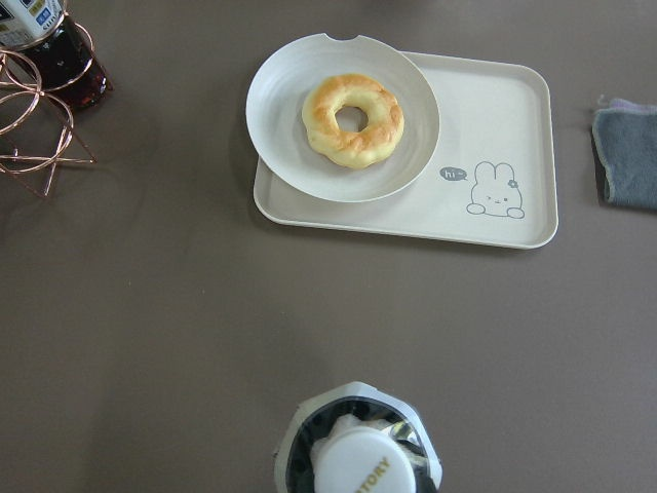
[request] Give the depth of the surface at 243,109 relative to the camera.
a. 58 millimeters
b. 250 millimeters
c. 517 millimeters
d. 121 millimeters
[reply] c.
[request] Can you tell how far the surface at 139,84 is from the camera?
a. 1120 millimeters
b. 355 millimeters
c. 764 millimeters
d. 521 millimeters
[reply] d.
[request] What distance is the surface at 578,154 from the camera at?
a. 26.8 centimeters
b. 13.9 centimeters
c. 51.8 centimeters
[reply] c.
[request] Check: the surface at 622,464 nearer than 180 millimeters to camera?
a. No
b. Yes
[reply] a.
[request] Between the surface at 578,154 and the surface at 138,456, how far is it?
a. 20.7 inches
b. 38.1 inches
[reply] a.
